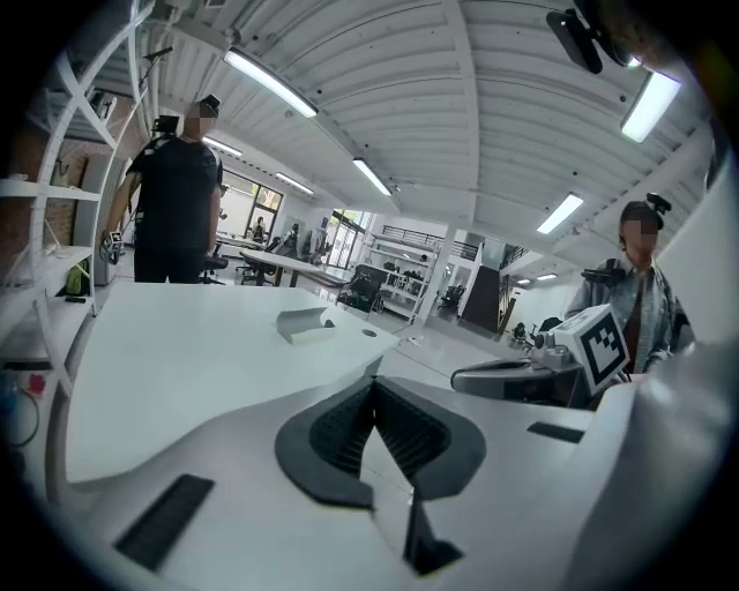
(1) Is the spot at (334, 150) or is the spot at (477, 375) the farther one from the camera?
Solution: The spot at (334, 150) is deeper.
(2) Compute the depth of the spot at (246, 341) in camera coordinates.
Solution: Its depth is about 33 cm.
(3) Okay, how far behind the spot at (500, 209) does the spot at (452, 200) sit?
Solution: 49 cm behind.
